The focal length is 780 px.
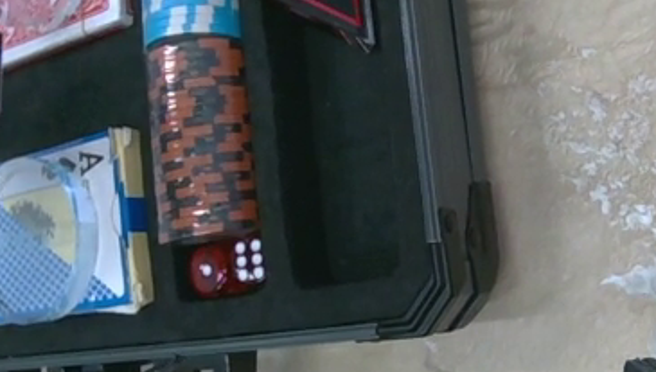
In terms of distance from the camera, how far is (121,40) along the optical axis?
0.31 metres

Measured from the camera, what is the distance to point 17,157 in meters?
0.34

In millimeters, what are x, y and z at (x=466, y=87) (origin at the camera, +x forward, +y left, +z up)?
(265, -48, 34)

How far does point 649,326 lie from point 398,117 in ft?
0.35

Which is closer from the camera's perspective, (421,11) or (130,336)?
(421,11)

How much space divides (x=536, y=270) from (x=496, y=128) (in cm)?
5.3

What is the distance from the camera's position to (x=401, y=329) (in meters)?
0.24

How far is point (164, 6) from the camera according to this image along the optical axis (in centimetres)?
27.4

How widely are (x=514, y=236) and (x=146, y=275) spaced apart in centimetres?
13.4

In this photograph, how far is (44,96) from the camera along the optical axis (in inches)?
13.24

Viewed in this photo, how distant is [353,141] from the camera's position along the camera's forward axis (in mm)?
277

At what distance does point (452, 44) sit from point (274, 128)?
0.07 meters

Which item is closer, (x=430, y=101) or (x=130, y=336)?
(x=430, y=101)

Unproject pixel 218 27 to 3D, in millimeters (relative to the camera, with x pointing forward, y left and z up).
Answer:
(272, 36, 54)

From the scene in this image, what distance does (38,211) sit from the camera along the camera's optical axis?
0.31 metres

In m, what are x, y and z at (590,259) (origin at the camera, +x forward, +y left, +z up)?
(0.256, -0.089, -0.025)

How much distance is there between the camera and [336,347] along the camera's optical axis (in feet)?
1.02

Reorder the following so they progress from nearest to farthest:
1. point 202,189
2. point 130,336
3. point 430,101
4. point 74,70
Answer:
1. point 430,101
2. point 202,189
3. point 130,336
4. point 74,70

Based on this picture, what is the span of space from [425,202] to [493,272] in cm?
4.1

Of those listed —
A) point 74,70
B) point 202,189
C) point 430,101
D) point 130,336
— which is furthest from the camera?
point 74,70

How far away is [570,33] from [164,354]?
0.18m

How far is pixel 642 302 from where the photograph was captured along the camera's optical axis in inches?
9.65

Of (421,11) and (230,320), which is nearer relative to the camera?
(421,11)
